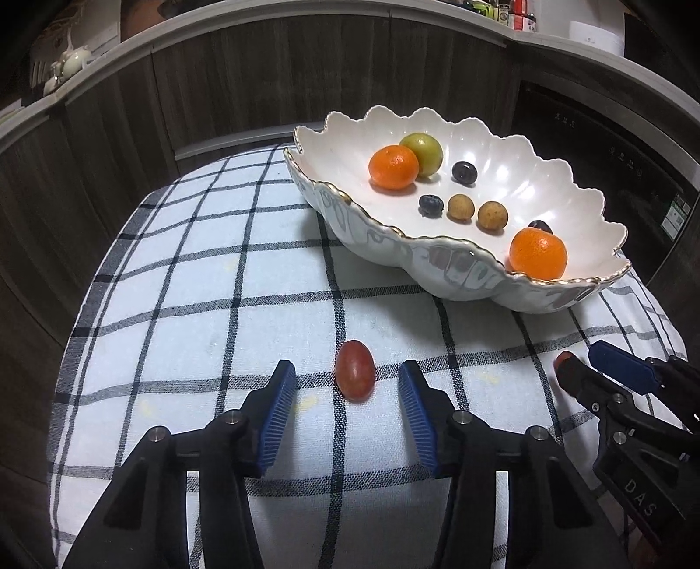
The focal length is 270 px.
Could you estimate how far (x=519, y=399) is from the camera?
0.117m

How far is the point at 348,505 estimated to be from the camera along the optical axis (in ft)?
0.292

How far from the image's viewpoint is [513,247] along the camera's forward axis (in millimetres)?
152

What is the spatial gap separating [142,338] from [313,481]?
0.436ft

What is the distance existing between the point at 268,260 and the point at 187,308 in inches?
2.55

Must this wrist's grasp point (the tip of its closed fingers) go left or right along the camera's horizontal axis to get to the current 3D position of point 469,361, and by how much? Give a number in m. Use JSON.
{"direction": "right", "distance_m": 0.068}

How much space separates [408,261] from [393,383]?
60 millimetres

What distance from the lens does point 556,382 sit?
0.120 m

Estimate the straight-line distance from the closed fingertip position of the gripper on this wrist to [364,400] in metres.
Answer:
0.019

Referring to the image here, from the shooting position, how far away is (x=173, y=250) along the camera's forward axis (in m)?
0.186

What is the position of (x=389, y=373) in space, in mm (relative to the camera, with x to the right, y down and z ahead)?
(22, 38, 131)

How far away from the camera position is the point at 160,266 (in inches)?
6.87

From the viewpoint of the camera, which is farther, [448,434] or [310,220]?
[310,220]

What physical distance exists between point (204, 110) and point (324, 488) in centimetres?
75.9

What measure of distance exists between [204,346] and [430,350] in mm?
126

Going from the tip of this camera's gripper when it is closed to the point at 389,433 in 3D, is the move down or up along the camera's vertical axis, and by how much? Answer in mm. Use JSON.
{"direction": "down", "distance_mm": 27}

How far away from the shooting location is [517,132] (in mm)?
557

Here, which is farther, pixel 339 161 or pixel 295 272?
pixel 339 161

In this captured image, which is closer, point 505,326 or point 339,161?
point 505,326

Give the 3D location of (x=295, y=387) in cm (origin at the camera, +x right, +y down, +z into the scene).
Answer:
(-2.4, 4.3, 12.3)

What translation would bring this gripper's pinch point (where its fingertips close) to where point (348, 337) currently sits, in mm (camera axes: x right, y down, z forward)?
(2, -14, 13)

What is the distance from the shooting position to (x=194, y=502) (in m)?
0.082

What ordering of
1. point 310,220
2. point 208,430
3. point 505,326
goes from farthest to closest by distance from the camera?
point 310,220 > point 505,326 > point 208,430

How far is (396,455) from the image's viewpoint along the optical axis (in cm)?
10.4

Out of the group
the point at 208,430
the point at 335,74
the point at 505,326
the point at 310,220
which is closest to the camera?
the point at 208,430

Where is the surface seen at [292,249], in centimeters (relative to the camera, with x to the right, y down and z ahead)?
(-3.8, -3.5, 18.7)

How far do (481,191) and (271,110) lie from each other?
56.4 centimetres
